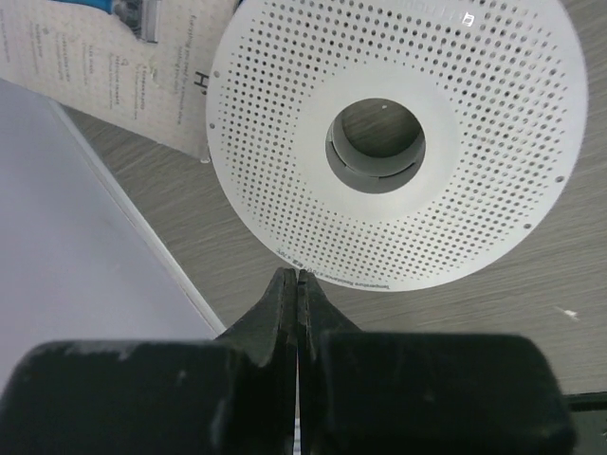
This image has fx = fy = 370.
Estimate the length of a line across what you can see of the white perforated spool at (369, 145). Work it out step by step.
Physical size ≈ 19.6 cm
Endpoints: (210, 145), (579, 145)
Apparent size = 579 − 210 = 369 px
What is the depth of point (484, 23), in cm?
16.0
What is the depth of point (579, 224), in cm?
26.2
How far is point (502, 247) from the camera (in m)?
0.214
